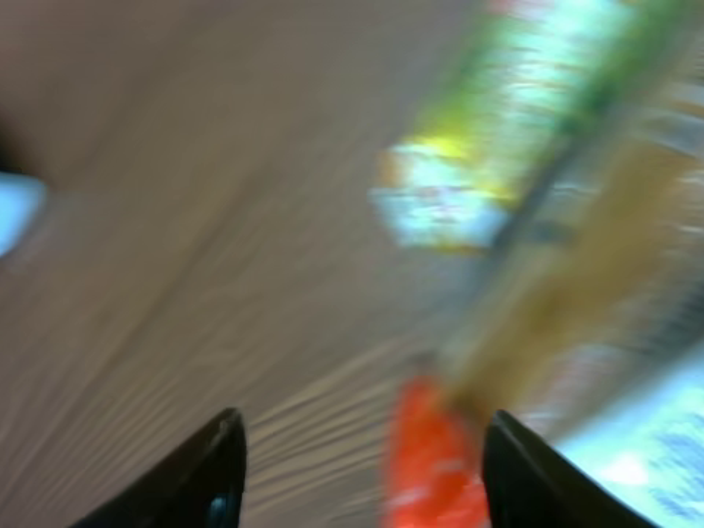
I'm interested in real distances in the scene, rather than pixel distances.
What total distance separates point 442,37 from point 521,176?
86 mm

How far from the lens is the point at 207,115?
273 millimetres

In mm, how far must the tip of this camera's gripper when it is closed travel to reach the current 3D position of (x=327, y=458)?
195

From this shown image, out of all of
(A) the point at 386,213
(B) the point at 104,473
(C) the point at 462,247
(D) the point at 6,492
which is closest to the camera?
(C) the point at 462,247

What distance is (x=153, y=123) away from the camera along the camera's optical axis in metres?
0.29

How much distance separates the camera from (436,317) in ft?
0.77

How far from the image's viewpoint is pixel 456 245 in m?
0.19

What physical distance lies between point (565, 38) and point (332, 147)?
4.84 inches

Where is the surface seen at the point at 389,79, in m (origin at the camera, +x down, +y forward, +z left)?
(-0.088, 0.226, -0.018)

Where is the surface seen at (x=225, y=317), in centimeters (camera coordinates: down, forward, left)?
(3.2, 28.9, 7.6)

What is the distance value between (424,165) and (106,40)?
230mm

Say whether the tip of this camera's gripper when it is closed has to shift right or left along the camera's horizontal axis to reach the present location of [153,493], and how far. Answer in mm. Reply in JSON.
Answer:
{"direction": "left", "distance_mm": 28}

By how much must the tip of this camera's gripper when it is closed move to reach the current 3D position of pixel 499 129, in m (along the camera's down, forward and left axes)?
(-0.081, 0.068, -0.049)

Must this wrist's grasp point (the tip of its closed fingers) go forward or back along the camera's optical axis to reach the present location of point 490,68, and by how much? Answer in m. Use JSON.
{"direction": "forward", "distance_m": 0.074}

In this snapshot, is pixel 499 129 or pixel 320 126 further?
pixel 320 126

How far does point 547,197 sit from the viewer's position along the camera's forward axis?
177 mm

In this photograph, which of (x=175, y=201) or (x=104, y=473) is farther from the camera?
(x=104, y=473)

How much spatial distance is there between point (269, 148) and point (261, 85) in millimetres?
34

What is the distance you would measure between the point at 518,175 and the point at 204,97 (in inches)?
7.39

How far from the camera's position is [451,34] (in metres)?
0.21

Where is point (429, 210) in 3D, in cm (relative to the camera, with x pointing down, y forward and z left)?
(-2.1, 19.0, -3.1)

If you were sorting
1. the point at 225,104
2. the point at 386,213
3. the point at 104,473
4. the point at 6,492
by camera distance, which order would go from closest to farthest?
the point at 386,213, the point at 225,104, the point at 104,473, the point at 6,492

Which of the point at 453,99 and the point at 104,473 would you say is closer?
the point at 453,99

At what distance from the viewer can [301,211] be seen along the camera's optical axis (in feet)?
0.84

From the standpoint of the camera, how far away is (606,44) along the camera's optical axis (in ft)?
0.49

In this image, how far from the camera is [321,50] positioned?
0.24 m

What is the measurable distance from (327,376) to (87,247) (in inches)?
7.71
